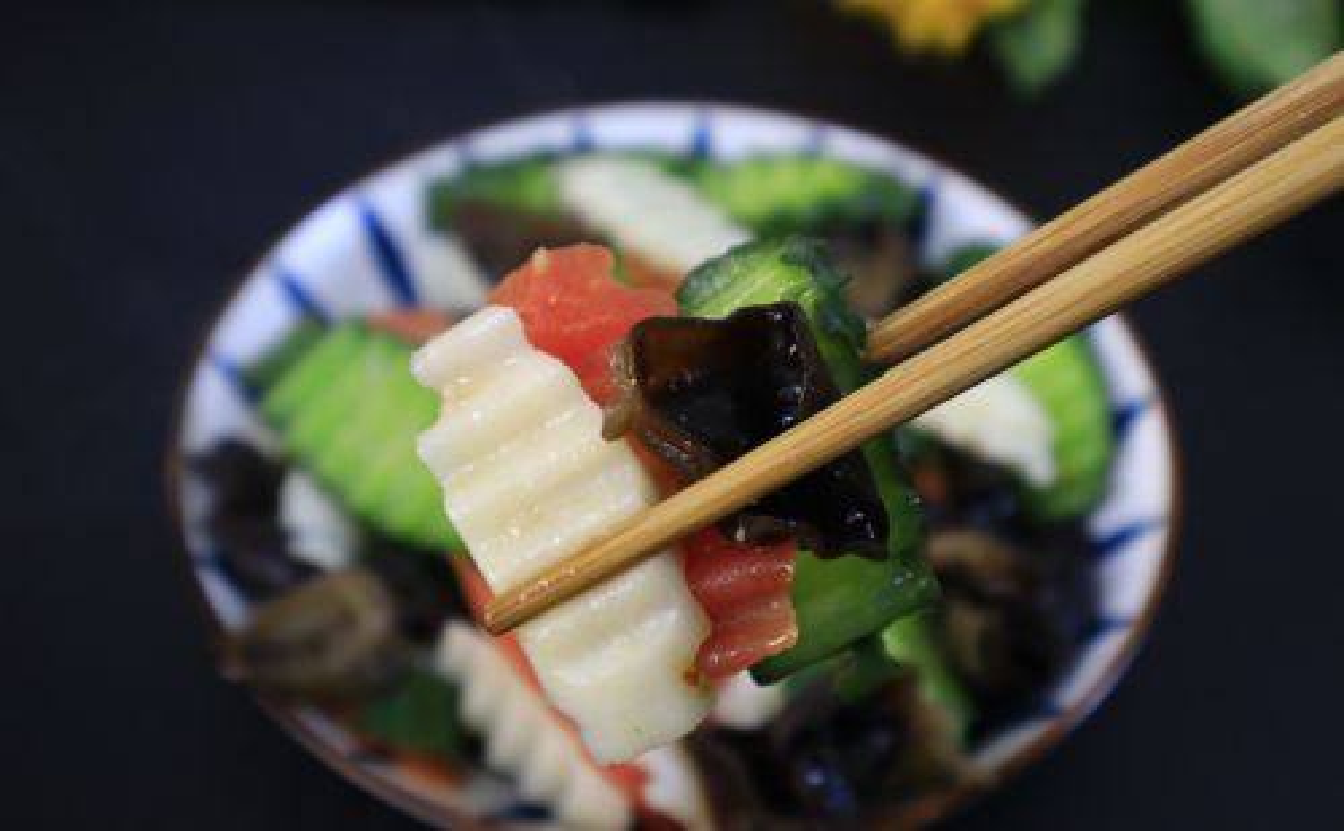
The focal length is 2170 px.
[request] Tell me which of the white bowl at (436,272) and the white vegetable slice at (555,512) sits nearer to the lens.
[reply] the white vegetable slice
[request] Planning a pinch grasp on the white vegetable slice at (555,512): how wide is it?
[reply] 2.3 cm
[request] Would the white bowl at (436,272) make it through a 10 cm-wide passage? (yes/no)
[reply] no
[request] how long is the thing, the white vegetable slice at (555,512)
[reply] 5.8 cm
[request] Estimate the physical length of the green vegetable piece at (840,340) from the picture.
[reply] 5.1 cm
